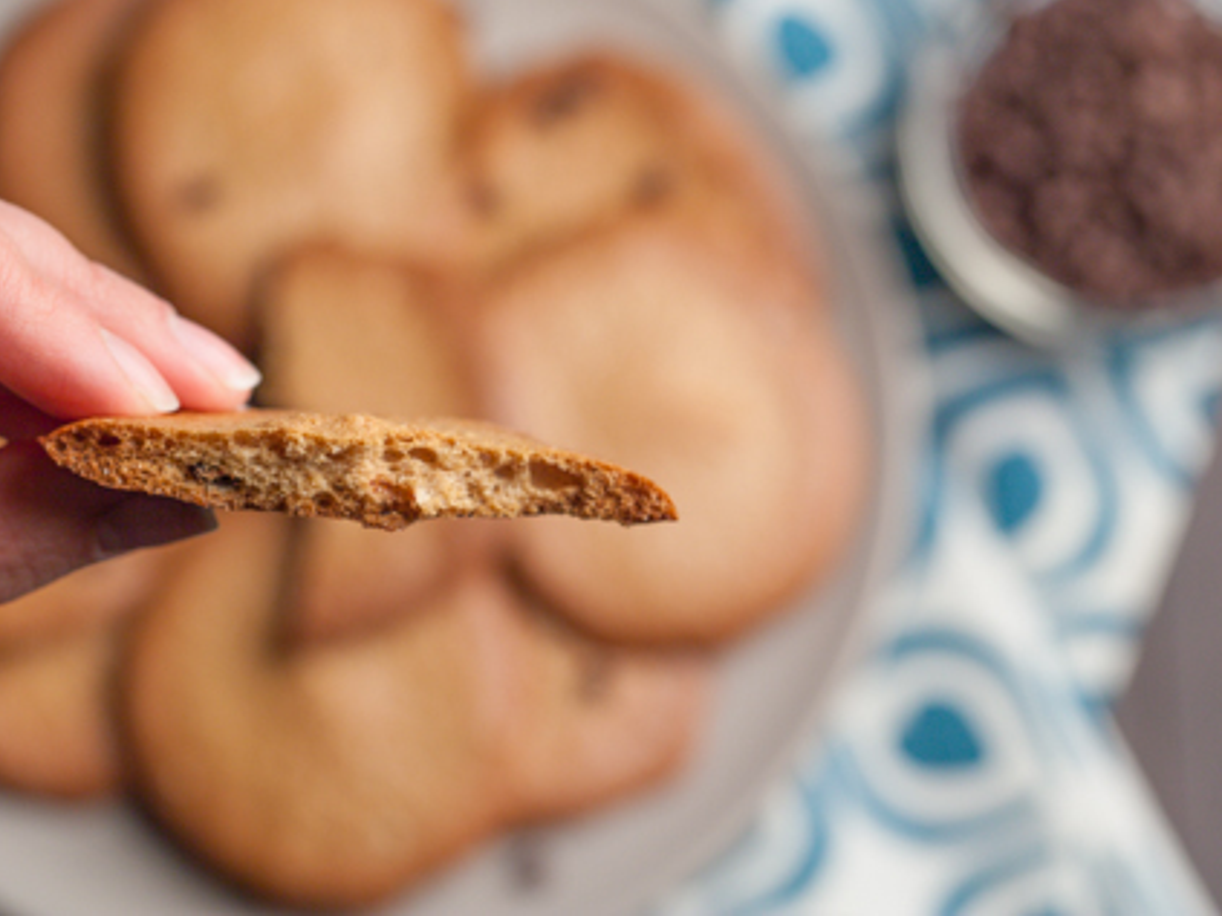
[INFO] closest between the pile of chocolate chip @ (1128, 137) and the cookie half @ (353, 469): cookie half
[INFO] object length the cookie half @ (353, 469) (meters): 0.077
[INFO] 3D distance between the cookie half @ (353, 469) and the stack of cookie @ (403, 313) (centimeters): 10.6
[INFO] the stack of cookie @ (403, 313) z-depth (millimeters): 329
